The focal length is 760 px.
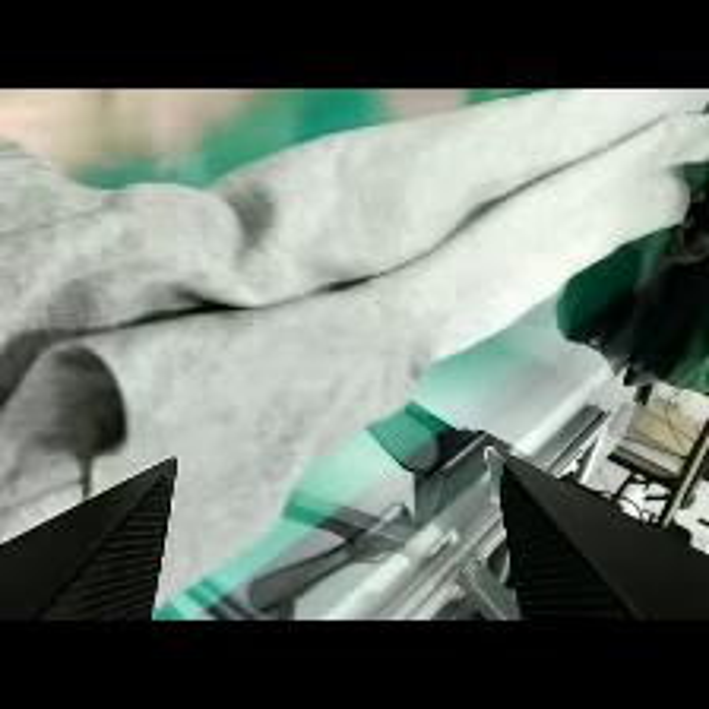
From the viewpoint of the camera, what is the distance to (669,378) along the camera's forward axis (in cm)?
83.0

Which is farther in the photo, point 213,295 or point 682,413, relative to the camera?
point 682,413

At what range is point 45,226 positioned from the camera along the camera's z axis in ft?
0.721

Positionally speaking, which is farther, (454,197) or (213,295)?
(454,197)

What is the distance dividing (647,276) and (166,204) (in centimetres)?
69.0

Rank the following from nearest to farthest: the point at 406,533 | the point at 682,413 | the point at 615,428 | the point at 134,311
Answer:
the point at 134,311
the point at 406,533
the point at 615,428
the point at 682,413

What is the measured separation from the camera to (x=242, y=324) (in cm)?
31.1

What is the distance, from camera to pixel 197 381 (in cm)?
29.7

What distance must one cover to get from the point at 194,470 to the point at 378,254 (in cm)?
13.1

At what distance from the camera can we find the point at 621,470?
3.359 meters

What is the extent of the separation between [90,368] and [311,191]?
113mm

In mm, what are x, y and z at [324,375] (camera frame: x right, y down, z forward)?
(-3, 4, 371)

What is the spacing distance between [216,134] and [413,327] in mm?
192

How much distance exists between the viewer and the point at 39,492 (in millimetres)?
262

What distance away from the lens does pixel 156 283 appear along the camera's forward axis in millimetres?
263

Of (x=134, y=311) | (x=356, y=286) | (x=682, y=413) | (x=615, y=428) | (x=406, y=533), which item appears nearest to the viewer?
(x=134, y=311)

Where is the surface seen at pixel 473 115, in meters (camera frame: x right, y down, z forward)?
(0.071, -0.125, 0.377)

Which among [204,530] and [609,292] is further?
[609,292]

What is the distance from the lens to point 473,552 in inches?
27.37

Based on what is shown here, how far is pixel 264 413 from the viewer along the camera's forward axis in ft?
1.143

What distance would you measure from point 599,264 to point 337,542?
35.7 cm

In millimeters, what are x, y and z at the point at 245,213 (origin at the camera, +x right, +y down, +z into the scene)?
(-32, -57, 282)

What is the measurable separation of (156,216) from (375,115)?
11.8 cm
